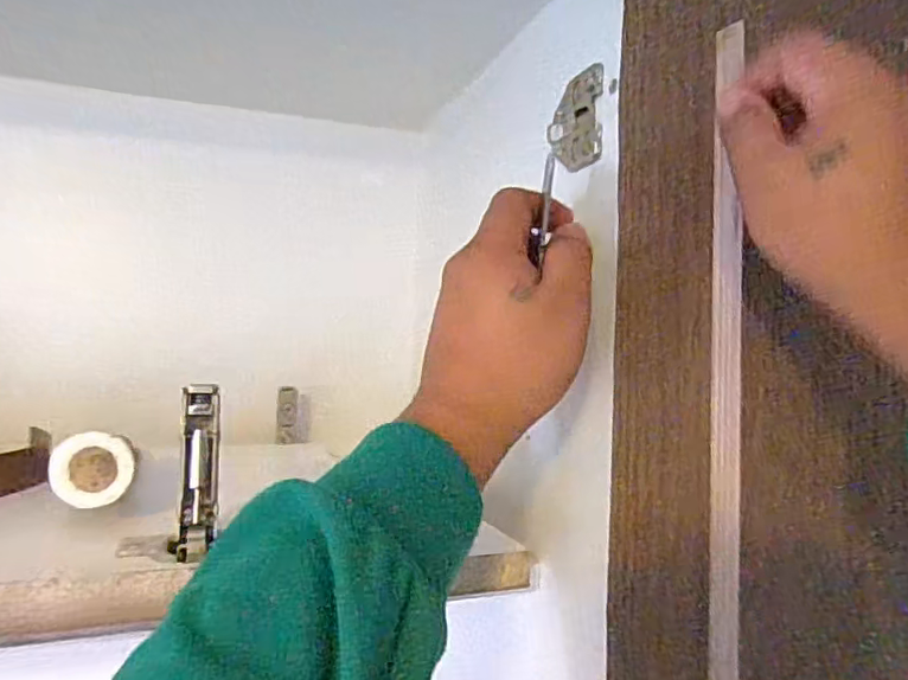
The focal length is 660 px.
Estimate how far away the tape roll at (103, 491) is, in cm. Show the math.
Edges: (47, 469), (136, 469)
Actual size ≈ 4.0 cm
Size in pixels = 136 - 47 = 89 px
Distance from the camera = focal length × actual size / size in pixels = 660 × 4.0 / 89 = 29.7 cm
